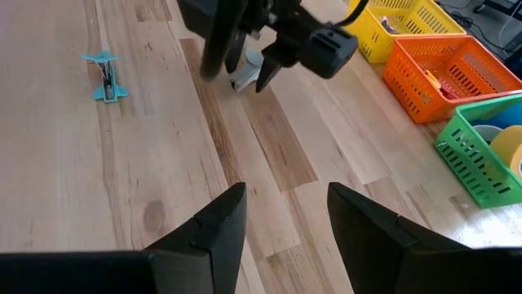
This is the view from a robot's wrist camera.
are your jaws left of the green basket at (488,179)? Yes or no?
yes
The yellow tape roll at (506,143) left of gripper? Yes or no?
no
